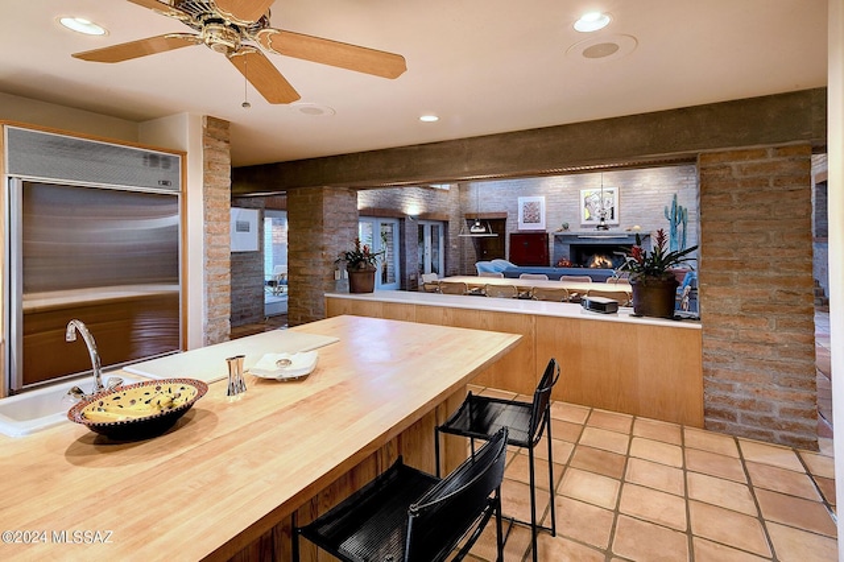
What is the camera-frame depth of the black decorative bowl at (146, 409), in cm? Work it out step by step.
Edge pixels: (67, 416), (208, 390)
True size parallel to the image plane ≈ 40.1 cm
Apparent size = √((208 − 67)² + (416 − 390)²) = 143 px
Focal length ≈ 420 px
Depth = focal length × true size ÷ apparent size = 420 × 40.1 ÷ 143 = 117.8 cm
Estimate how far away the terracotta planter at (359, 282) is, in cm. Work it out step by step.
Edge pixels: (348, 280), (375, 280)
True size parallel to the image plane ≈ 30.4 cm
Apparent size = 375 − 348 = 27 px
Depth = focal length × true size ÷ apparent size = 420 × 30.4 ÷ 27 = 472.9 cm
